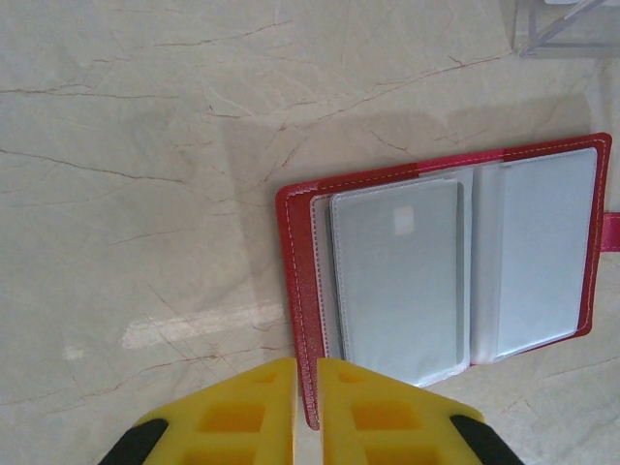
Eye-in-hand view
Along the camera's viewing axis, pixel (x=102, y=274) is 12.7 centimetres out.
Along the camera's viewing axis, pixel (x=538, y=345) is 18.8 centimetres out.
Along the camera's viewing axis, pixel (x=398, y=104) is 14.4 centimetres out.
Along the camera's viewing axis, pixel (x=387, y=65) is 13.9 centimetres out.
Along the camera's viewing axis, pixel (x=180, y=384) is 14.5 centimetres out.
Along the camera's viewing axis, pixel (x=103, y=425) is 14.0 centimetres out.
